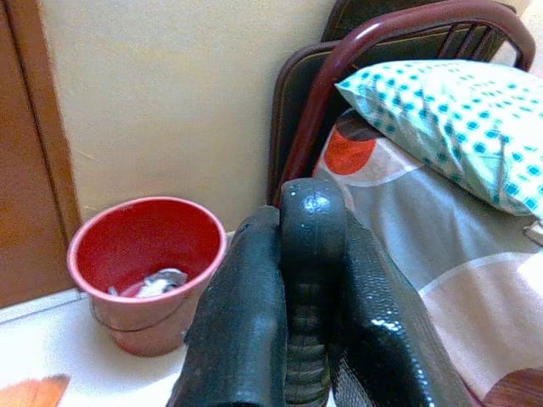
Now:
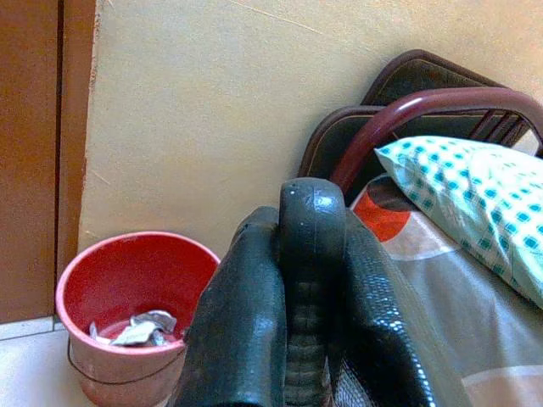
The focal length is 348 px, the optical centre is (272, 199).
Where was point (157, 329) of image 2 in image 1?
[170, 285]
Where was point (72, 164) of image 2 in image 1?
[56, 146]
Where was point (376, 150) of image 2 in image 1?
[336, 85]
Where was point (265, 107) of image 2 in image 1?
[225, 61]
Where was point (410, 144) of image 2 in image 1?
[368, 74]
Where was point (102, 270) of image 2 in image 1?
[107, 238]
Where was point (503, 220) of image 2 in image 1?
[454, 131]
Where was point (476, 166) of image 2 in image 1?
[430, 84]
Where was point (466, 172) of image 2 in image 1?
[420, 92]
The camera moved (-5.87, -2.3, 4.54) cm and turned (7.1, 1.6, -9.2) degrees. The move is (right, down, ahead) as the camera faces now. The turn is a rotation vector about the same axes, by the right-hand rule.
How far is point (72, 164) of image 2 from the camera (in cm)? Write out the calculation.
In image 1: (56, 146)
Lens distortion: small
With the camera's turn undone = (56, 146) rotated by (-7.1, -1.6, 9.2) degrees = (54, 154)
Disparity in x = 54 - 72 = -18 px
Pixels from centre = 54 - 272 = -218 px
Depth = (focal length * move right - pixels from centre * move ahead) / disparity = (348 * (-5.87) - (-218) * 4.54) / (-18) = (-2042.76 - (-989.72)) / (-18) = -1053.04 / (-18) = 58.5 cm
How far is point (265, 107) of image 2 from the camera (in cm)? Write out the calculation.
In image 1: (225, 61)
Lens distortion: small
With the camera's turn undone = (225, 61) rotated by (-7.1, -1.6, 9.2) degrees = (236, 102)
Disparity in x = 236 - 265 = -29 px
Pixels from centre = 236 - 272 = -36 px
Depth = (focal length * move right - pixels from centre * move ahead) / disparity = (348 * (-5.87) - (-36) * 4.54) / (-29) = (-2042.76 - (-163.44)) / (-29) = -1879.32 / (-29) = 64.8 cm
